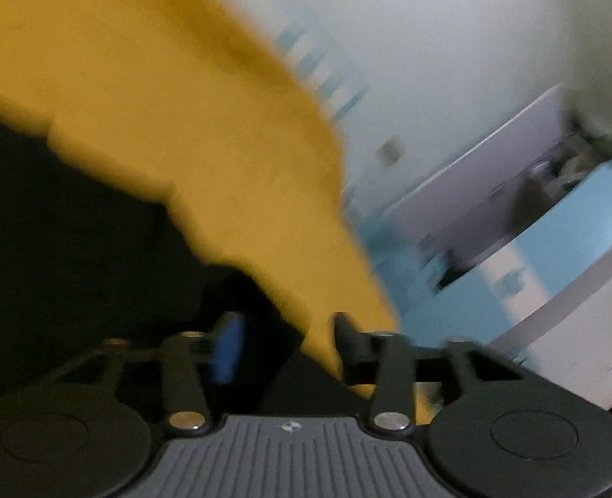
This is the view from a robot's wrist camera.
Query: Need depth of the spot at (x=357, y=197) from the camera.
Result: 238 centimetres from the camera.
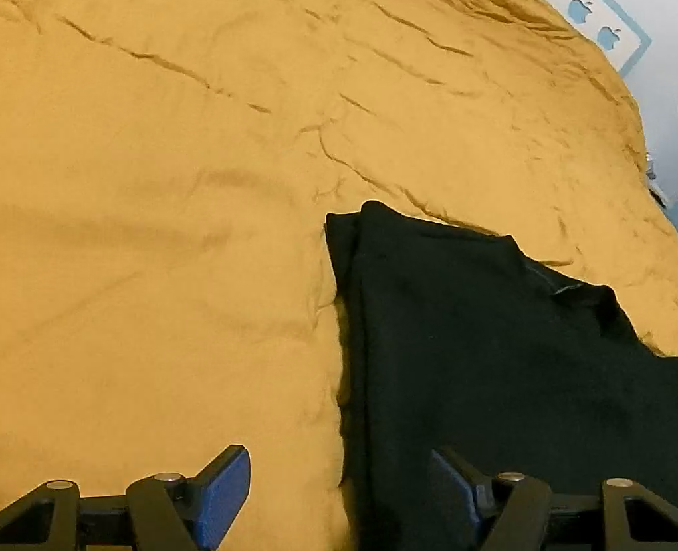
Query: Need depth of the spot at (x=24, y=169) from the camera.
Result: 24 centimetres from the camera.
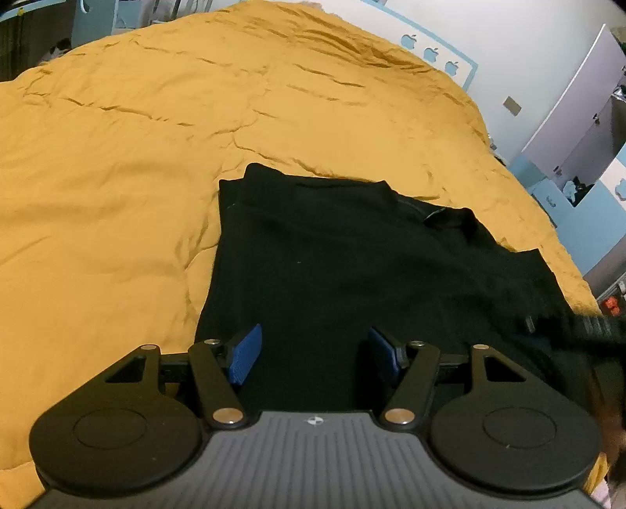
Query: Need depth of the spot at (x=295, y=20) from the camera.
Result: 112 centimetres from the camera.
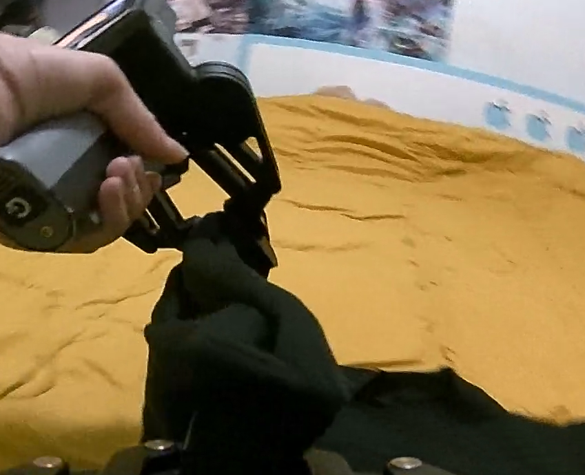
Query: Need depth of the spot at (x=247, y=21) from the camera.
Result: 218 centimetres from the camera.
